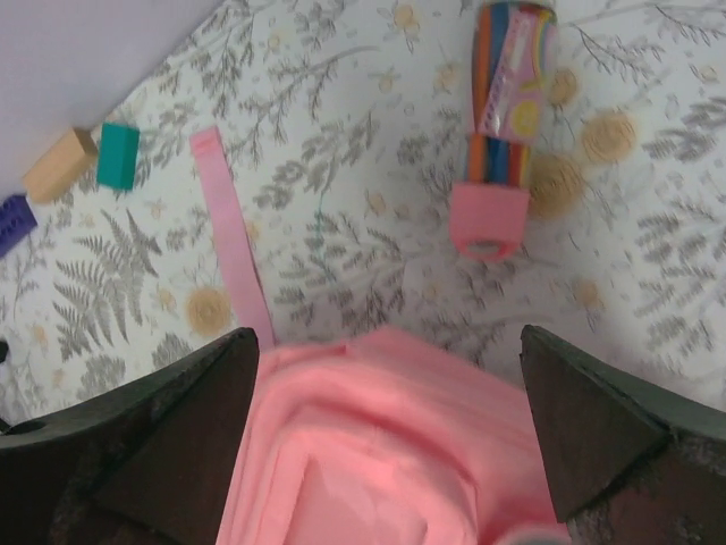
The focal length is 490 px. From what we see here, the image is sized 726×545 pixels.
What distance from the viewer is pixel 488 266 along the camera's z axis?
29.9cm

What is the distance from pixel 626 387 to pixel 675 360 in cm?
21.1

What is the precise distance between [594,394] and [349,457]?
16.5cm

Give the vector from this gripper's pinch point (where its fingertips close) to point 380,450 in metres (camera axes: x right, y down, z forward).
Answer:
(0.001, 0.063, 0.078)

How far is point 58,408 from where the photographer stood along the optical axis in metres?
0.459

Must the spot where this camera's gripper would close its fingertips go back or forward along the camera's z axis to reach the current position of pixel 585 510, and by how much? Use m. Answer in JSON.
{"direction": "back", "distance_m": 0.050}

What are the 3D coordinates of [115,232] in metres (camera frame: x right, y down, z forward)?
(-0.203, -0.033, 0.414)

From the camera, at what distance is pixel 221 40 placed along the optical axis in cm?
35.9

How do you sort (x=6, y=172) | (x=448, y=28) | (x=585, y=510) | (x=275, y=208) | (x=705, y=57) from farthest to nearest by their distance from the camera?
1. (x=6, y=172)
2. (x=275, y=208)
3. (x=448, y=28)
4. (x=705, y=57)
5. (x=585, y=510)

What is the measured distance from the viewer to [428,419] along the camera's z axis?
0.749 feet

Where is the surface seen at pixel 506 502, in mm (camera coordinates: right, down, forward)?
(64, 103, 214)

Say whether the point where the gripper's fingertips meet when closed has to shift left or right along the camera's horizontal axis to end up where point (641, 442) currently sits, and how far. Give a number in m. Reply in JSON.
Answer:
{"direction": "right", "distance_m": 0.037}

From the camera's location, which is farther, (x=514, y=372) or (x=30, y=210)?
(x=30, y=210)

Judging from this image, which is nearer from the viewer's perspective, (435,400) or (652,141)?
(435,400)

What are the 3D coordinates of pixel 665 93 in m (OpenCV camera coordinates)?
(0.163, -0.096, 0.254)

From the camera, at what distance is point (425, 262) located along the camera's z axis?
314 millimetres

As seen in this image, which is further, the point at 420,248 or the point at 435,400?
the point at 420,248

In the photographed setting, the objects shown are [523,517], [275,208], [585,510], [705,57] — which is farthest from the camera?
[275,208]

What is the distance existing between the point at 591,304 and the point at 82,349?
0.415 meters

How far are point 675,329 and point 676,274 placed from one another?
31mm

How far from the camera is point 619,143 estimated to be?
0.265 metres

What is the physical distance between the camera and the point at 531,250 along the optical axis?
0.944ft

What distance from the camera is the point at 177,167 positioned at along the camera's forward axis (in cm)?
38.4

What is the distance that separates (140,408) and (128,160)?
1.170ft

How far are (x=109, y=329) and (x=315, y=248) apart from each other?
21.1 centimetres

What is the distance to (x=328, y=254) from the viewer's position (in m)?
0.340

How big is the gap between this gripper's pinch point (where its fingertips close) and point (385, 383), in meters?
0.093
